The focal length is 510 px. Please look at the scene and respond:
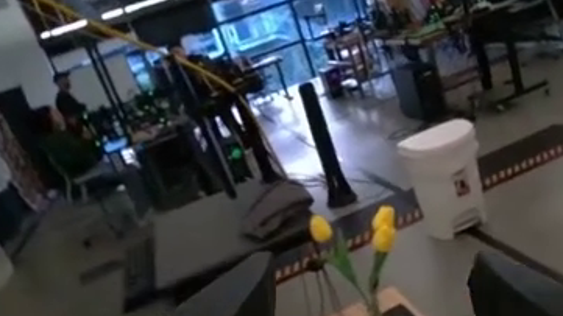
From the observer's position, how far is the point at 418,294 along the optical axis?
2.52m

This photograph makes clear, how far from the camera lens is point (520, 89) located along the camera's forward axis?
474.3 cm

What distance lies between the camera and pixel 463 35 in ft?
15.85

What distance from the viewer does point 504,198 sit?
315.0 cm

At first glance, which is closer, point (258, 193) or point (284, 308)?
point (258, 193)

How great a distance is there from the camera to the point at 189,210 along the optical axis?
5.830 ft

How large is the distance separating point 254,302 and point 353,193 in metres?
3.97

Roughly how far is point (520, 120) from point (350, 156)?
5.174 ft

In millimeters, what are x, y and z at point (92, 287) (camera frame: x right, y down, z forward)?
(-584, 405, 1615)

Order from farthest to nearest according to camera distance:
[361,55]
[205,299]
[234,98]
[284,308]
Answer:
1. [361,55]
2. [284,308]
3. [234,98]
4. [205,299]

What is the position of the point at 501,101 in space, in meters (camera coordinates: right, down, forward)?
(2.103, -0.539, 4.696)

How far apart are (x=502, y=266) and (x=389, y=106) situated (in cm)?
567.5

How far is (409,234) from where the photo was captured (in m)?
3.16

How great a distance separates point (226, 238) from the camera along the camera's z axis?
1412 millimetres

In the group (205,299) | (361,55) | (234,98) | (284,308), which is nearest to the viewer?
(205,299)

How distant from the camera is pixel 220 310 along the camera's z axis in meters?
0.07

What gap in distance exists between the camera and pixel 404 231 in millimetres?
3199

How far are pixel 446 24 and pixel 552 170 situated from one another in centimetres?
208.1

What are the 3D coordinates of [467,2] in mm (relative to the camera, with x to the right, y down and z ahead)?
(1759, -1476, 4721)

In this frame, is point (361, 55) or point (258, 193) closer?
point (258, 193)

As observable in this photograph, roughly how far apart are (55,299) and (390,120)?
3.50m

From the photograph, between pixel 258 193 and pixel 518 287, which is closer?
pixel 518 287

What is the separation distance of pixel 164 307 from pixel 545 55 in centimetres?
581.3
